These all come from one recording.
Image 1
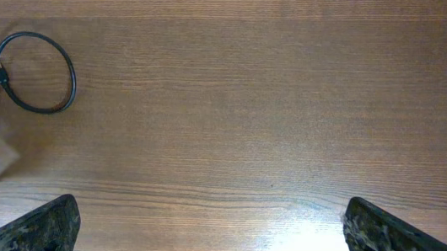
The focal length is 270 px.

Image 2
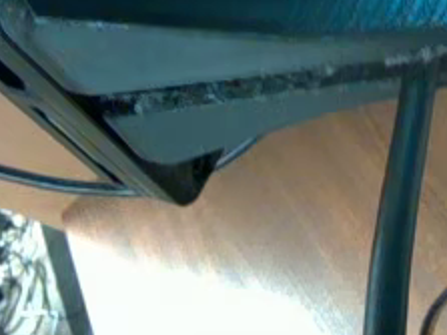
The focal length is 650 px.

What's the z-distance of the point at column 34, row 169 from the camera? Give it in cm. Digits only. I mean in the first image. 38.7
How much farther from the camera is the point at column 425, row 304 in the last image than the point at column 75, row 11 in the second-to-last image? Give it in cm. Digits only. 14.9
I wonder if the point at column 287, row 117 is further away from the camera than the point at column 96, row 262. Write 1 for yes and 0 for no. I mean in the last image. 0
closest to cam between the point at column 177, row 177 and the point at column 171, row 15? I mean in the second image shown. point at column 171, row 15
